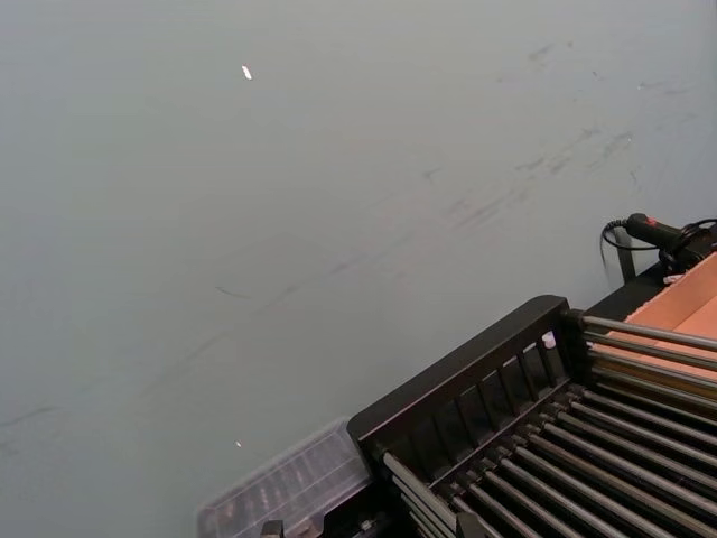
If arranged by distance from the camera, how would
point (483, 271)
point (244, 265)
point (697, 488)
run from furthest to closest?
point (483, 271) → point (244, 265) → point (697, 488)

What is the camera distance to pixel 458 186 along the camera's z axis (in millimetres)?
500

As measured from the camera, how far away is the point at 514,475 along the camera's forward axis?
371mm

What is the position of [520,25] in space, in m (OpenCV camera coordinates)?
(0.168, -0.260, 0.469)

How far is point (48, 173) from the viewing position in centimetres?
36.2

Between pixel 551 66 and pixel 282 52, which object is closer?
pixel 282 52

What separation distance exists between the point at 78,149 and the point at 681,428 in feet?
1.703

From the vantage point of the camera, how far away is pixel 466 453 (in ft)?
1.319

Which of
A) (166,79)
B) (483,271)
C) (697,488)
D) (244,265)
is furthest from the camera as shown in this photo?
(483,271)

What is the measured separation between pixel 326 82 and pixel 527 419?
1.193 ft

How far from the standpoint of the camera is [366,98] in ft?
1.390

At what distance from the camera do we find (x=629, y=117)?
1.916 feet

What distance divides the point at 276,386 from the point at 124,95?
311mm

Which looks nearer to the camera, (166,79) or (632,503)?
(632,503)

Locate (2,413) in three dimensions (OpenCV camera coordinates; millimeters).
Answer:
(-329, 132, 404)

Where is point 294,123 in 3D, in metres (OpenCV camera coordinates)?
(-0.063, -0.134, 0.408)

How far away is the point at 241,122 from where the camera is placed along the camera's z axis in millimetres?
393

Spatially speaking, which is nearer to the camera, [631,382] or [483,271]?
[631,382]

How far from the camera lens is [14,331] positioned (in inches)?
15.35

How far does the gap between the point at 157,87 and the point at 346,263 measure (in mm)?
236

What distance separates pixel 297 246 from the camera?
44.8cm

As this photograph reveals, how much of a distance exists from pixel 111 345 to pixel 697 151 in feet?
2.705

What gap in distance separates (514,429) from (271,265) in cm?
28.1
